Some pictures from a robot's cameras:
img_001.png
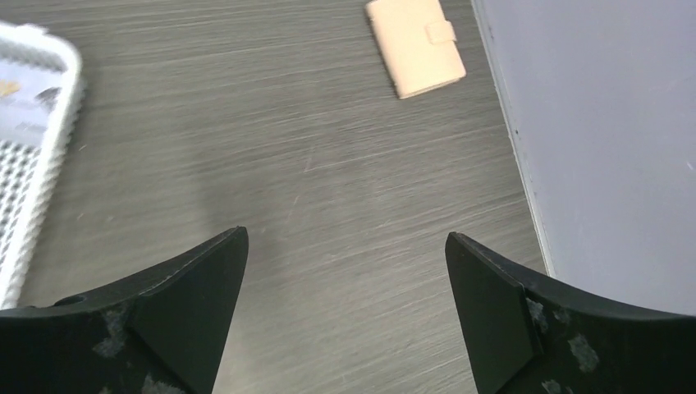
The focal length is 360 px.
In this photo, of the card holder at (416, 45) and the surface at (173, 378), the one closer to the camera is the surface at (173, 378).
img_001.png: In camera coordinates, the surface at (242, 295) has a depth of 315 mm.
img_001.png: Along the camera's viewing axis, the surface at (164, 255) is 302 mm out.
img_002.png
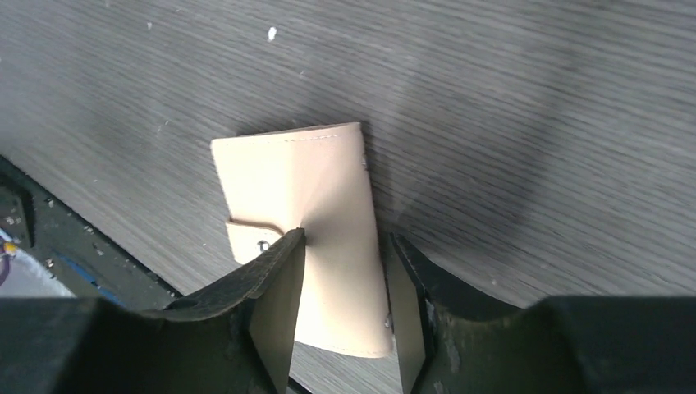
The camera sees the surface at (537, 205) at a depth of 120 mm.
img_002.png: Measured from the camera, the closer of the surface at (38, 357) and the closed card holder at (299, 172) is the surface at (38, 357).
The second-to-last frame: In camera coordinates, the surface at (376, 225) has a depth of 358 mm.
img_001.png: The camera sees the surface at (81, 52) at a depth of 302 mm.
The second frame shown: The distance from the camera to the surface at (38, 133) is 281 mm.
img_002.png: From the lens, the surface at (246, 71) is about 160 mm away.
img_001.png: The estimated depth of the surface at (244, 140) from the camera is 332 mm.
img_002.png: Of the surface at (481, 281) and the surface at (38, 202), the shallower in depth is the surface at (481, 281).
